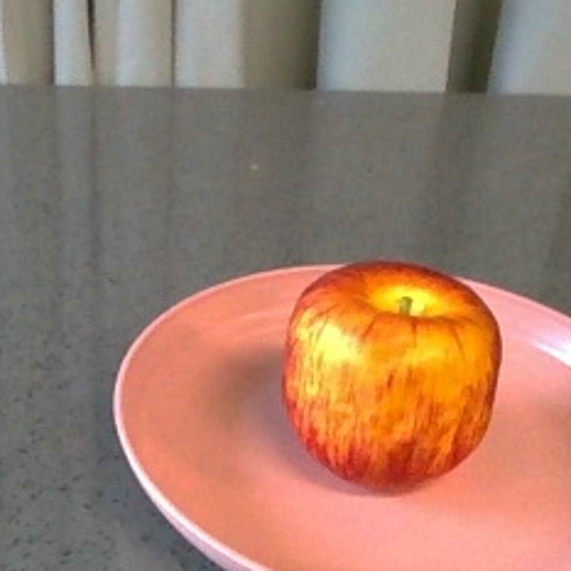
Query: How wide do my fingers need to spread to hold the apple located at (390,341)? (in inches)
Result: 2.6 inches
